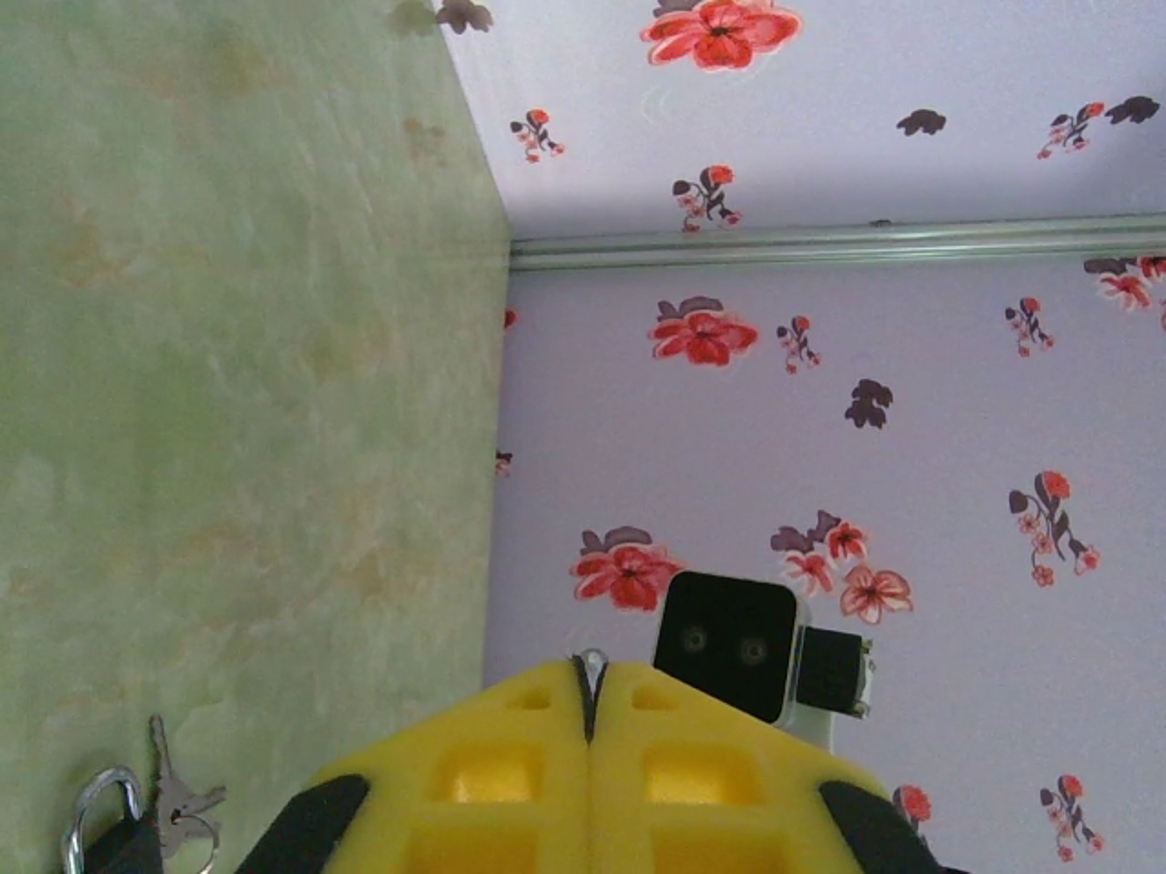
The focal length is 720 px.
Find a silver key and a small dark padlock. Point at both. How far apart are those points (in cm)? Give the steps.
Silver key: pixel (179, 805), depth ≈ 24.1 cm
Small dark padlock: pixel (128, 847), depth ≈ 20.9 cm
Difference across the image ≈ 0.6 cm
Depth difference = 24.1 - 20.9 = 3.2 cm
Total distance = √(difference across the image² + depth difference²) = √(0.6² + 3.2²) = 3.3 cm
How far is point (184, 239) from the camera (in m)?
0.25
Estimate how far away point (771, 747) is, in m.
0.07
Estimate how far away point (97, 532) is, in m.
0.21
